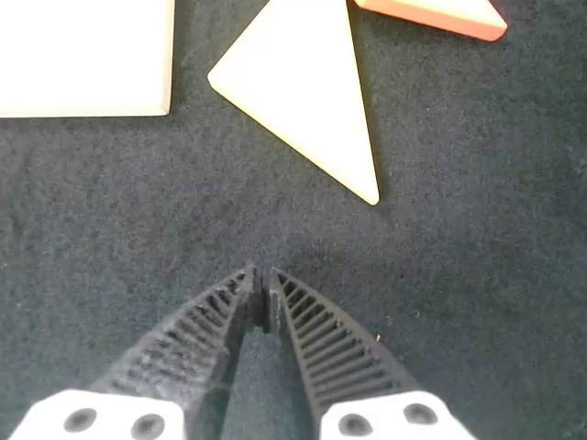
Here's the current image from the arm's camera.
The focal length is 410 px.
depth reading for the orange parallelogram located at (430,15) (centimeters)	13.8
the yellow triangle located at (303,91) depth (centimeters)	13.9
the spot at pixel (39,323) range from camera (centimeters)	14.3
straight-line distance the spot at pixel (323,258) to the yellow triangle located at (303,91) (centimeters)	5.7
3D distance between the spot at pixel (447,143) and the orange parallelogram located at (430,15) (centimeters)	4.3
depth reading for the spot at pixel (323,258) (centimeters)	14.1
